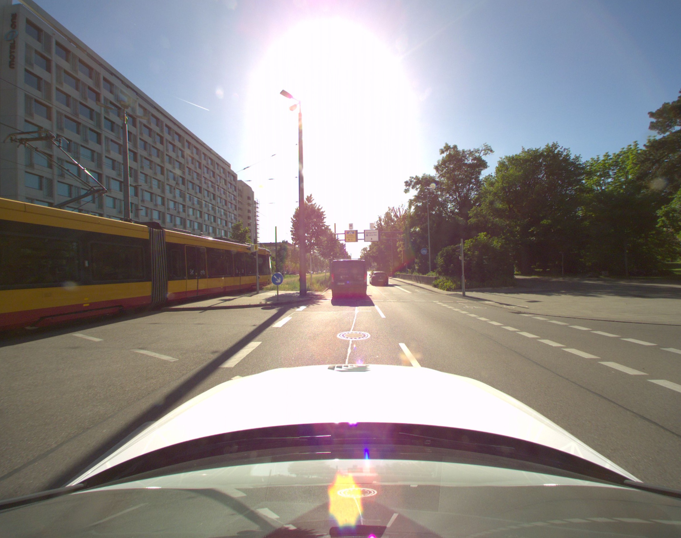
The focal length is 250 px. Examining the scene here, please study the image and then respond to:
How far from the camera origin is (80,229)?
7569mm

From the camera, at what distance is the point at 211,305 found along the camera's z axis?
10668mm

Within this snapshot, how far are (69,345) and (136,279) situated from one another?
4.24m

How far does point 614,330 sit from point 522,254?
133ft

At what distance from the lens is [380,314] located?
29.1 feet

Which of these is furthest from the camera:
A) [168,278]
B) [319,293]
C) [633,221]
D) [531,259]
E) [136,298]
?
[531,259]

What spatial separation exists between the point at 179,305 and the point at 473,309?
38.6 ft

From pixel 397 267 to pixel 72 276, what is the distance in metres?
49.8

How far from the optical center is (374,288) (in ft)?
73.7

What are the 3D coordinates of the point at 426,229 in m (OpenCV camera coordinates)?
(9.63, -4.31, 28.08)

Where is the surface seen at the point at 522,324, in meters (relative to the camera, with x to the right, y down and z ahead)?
(5.02, 1.52, 6.93)

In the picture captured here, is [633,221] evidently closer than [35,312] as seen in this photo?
No

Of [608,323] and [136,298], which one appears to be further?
[136,298]

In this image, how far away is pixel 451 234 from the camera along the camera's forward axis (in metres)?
25.6

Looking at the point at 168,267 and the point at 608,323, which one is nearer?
the point at 608,323

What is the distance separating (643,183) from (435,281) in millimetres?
30405

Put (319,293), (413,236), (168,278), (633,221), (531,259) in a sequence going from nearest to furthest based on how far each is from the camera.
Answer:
(168,278) → (319,293) → (633,221) → (413,236) → (531,259)

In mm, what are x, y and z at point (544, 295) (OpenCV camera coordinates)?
(10993, 1388, 13523)

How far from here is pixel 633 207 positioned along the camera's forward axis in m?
23.6

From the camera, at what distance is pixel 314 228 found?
2136cm

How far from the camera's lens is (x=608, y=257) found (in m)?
33.7

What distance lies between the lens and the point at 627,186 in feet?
82.8

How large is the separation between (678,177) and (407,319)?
4158cm
